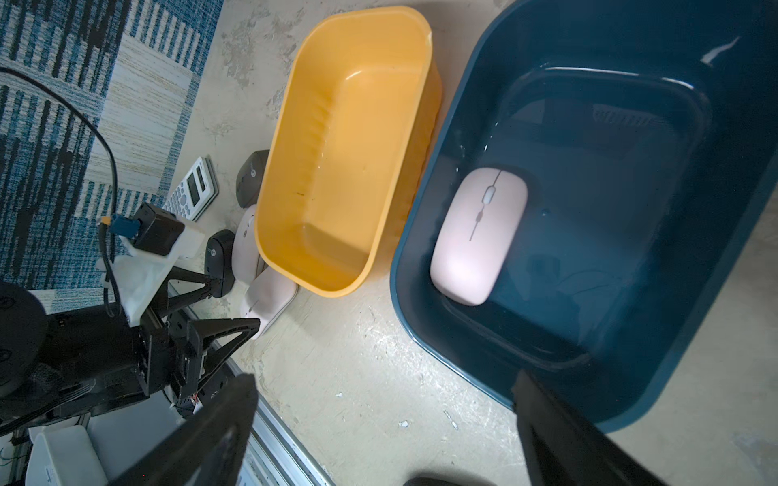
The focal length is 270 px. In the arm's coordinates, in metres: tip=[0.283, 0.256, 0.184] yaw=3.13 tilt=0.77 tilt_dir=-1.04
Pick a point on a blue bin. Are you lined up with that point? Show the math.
Blue bin: at (617, 100)
Going straight down, the gripper lands at: (466, 337)
Gap right in the image ≈ 0.118 m
Gap up in the image ≈ 0.169 m
Image right, in the arm's axes = (cos(yaw), sin(yaw)) = (cos(3.13), sin(3.13)) = (-1.000, 0.012)
Image up, in the arm's axes = (-sin(yaw), cos(yaw)) = (-0.012, -1.000)
Move = gap right * image right + gap up * image up = 0.118 * (-1.000, 0.012) + 0.169 * (-0.012, -1.000) = (-0.120, -0.168) m
Goal = tip + move = (0.283, 0.256) + (-0.120, -0.168) = (0.163, 0.088) m
Length of the move = sqrt((-0.120)^2 + (-0.168)^2) = 0.206 m
Lined up (within 0.02 m)? 0.206 >= 0.02, so no
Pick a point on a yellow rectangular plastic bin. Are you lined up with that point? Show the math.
Yellow rectangular plastic bin: at (360, 107)
Going straight down, the gripper lands at: (466, 337)
Gap right in the image ≈ -0.113 m
Gap up in the image ≈ 0.236 m
Image right, in the arm's axes = (cos(yaw), sin(yaw)) = (cos(3.13), sin(3.13)) = (-1.000, 0.012)
Image up, in the arm's axes = (-sin(yaw), cos(yaw)) = (-0.012, -1.000)
Move = gap right * image right + gap up * image up = -0.113 * (-1.000, 0.012) + 0.236 * (-0.012, -1.000) = (0.110, -0.237) m
Goal = tip + move = (0.283, 0.256) + (0.110, -0.237) = (0.393, 0.019) m
Length of the move = sqrt(0.110^2 + (-0.237)^2) = 0.261 m
Lined up (within 0.02 m)? 0.261 >= 0.02, so no
